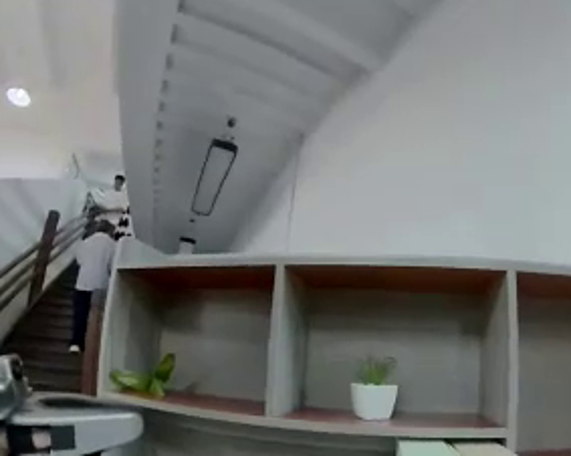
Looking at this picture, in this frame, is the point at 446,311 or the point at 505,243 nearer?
the point at 446,311

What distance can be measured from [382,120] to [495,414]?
1434 mm

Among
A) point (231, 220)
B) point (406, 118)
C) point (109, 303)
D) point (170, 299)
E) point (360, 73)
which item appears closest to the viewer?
point (109, 303)

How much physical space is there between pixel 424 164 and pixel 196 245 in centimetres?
442.1

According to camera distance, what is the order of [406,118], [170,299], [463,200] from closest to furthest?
[170,299]
[463,200]
[406,118]

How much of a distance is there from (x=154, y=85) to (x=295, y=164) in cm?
118.2

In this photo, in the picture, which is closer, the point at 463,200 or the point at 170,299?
the point at 170,299

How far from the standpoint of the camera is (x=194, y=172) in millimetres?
3321

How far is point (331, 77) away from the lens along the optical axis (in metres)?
2.10

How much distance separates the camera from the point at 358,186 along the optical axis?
1.48 metres

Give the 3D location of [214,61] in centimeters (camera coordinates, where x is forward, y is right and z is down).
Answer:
(212.6, -50.1, -112.1)

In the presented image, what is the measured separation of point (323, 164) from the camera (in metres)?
2.00

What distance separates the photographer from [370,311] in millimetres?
485

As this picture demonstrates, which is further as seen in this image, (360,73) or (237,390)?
(360,73)

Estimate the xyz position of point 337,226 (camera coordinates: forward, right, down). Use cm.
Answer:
(153.8, 25.6, -1.0)

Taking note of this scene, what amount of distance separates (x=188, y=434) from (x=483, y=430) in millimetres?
511

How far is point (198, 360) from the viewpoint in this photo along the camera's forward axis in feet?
1.82

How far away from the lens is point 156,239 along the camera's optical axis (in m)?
4.95

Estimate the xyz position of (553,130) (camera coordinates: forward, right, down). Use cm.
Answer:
(60.6, 64.1, -30.5)

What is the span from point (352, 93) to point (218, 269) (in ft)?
5.94

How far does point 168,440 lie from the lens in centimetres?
50.0

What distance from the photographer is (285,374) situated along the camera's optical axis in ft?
1.29

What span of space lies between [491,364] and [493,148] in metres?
0.70
